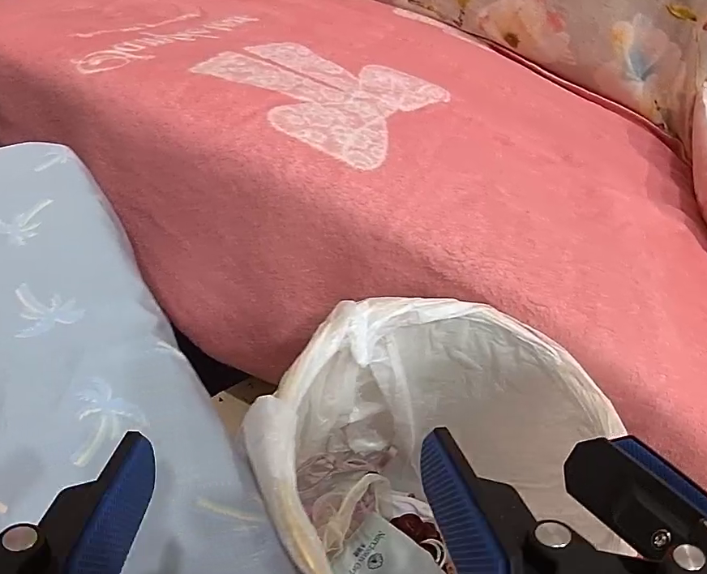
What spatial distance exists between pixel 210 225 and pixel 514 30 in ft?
2.387

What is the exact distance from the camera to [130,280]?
0.976ft

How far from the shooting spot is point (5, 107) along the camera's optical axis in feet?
1.522

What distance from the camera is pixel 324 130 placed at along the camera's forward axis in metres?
0.408

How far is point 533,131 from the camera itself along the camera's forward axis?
0.580m

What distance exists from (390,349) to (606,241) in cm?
26.3

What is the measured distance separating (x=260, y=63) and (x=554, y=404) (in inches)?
16.91

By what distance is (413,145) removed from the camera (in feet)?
1.475

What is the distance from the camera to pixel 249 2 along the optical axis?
2.178 feet

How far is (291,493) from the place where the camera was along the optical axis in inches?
8.48

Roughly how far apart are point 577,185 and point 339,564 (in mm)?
452

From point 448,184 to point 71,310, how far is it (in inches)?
12.29

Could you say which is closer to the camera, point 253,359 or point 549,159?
point 253,359

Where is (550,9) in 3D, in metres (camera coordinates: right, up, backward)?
(0.371, 0.498, -0.750)

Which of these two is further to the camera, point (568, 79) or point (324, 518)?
point (568, 79)

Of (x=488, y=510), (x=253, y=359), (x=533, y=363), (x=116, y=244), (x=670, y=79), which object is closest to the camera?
(x=488, y=510)

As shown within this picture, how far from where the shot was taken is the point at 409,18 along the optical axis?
0.811 metres

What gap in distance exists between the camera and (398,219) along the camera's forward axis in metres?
0.363

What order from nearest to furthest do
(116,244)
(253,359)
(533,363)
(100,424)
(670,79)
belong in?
(100,424) → (116,244) → (533,363) → (253,359) → (670,79)

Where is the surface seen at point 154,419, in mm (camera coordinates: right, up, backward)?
(-101, -68, -235)

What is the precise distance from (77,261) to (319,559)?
23.7 cm

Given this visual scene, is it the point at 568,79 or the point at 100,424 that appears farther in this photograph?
the point at 568,79

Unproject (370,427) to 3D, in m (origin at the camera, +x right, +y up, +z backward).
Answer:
(0.016, -0.118, -0.408)
